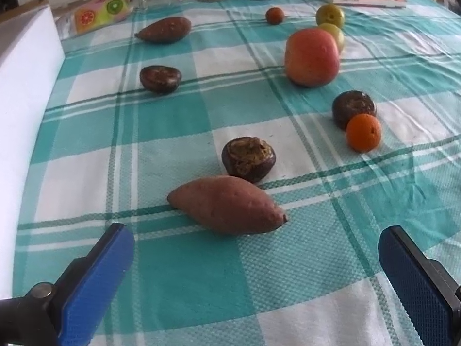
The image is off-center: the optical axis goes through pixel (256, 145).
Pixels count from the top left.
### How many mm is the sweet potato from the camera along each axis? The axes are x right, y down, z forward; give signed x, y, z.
(-16, 42, 190)

